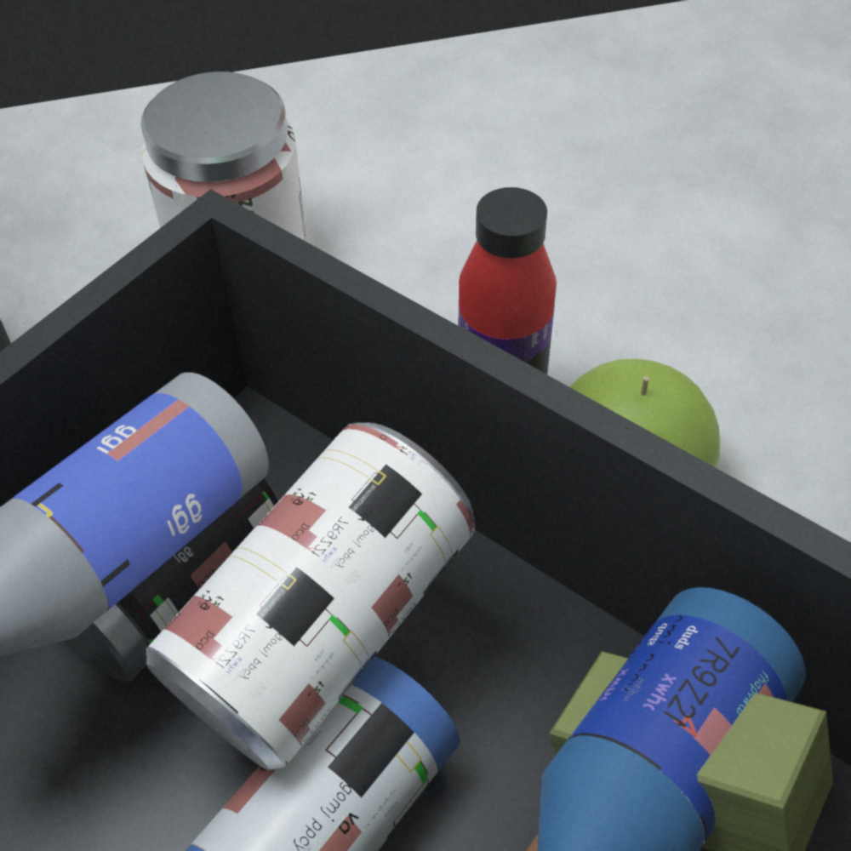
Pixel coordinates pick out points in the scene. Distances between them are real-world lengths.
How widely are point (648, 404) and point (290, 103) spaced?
1.206ft

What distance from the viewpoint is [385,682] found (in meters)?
0.454

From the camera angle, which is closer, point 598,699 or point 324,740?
point 598,699

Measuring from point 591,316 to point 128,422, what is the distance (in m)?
0.288

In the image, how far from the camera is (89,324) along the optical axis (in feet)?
1.613

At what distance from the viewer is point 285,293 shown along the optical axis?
0.526 m

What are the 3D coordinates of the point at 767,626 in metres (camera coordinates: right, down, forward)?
(0.119, 0.070, 0.413)

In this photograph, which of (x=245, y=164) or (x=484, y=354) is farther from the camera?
(x=245, y=164)

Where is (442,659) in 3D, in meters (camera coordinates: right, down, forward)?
(0.008, 0.103, 0.519)

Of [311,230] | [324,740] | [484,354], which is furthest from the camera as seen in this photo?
[311,230]

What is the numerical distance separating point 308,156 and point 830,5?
386 mm

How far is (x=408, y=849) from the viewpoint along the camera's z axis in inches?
18.46

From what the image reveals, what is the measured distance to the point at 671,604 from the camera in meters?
0.437

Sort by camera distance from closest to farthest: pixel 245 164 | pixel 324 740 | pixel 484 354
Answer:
pixel 324 740
pixel 484 354
pixel 245 164

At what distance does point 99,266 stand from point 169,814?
1.073ft

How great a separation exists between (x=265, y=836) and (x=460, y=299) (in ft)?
0.791

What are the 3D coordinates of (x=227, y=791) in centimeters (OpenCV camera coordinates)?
(-8.1, 15.0, 48.4)

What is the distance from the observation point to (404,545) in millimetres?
432

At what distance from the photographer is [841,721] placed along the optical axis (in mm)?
469

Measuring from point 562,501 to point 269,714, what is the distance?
6.17 inches

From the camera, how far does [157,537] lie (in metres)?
0.438

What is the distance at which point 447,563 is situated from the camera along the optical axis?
1.494ft
